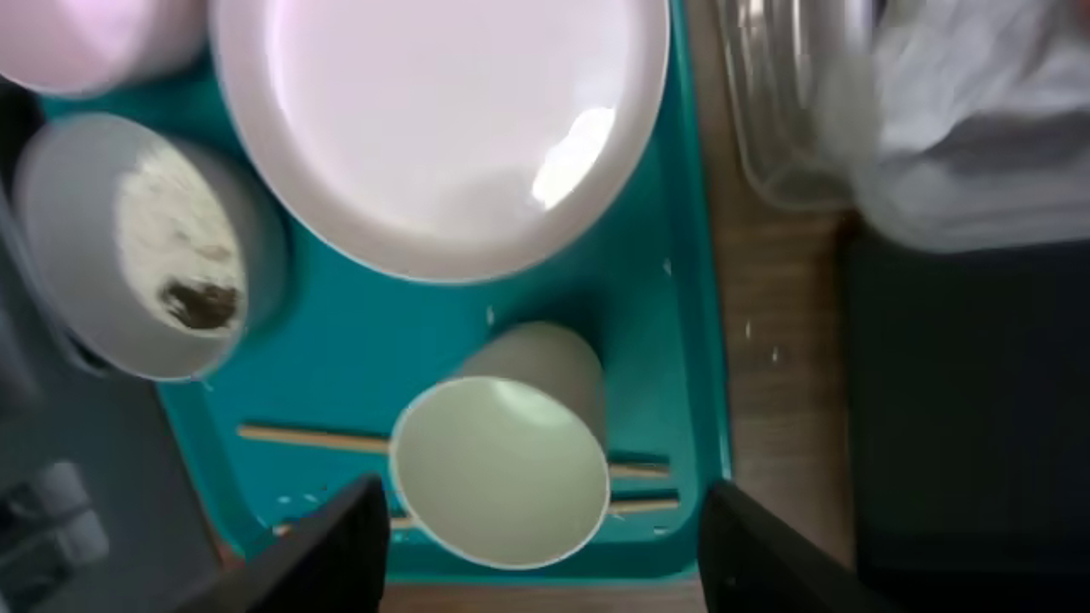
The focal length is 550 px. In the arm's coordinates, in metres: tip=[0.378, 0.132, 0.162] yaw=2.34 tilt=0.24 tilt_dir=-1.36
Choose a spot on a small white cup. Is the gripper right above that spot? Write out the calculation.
Small white cup: at (503, 464)
Spot straight below the gripper: (615, 277)
Error right in the picture ~ -0.037 m
Error up in the picture ~ -0.066 m
Picture right, in the arm's axes = (cos(yaw), sin(yaw)) = (cos(2.34), sin(2.34)) = (-0.696, 0.718)
Picture up, in the arm's axes = (-sin(yaw), cos(yaw)) = (-0.718, -0.696)
Move = error right * picture right + error up * picture up = -0.037 * (-0.696, 0.718) + (-0.066) * (-0.718, -0.696) = (0.073, 0.019) m
New position = tip + move = (0.378, 0.132) + (0.073, 0.019) = (0.451, 0.151) m
Distance to move = sqrt(0.073**2 + 0.019**2) = 0.075 m
Lined up (within 0.02 m)? 0.075 >= 0.02, so no
